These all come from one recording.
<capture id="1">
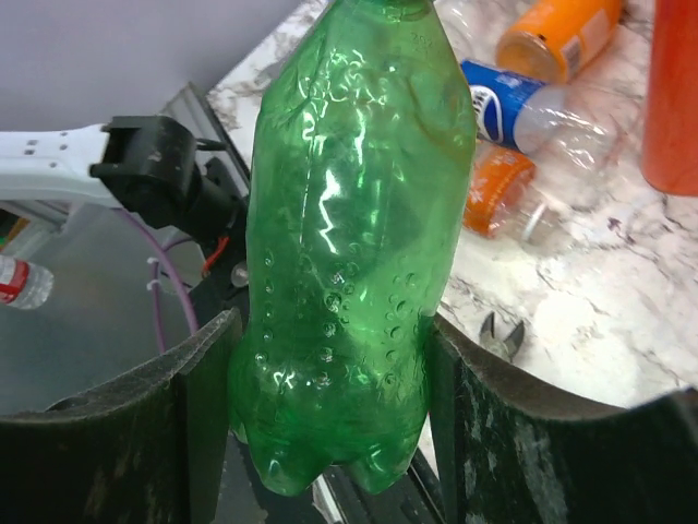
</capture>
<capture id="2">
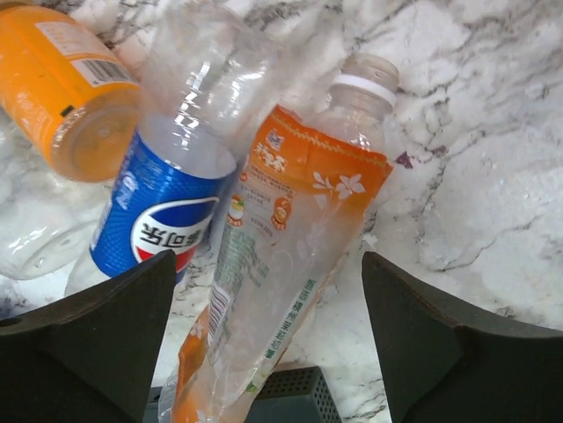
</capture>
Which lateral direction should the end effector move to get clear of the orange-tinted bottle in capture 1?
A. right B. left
B
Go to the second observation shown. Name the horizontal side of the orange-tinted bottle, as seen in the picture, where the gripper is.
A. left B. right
B
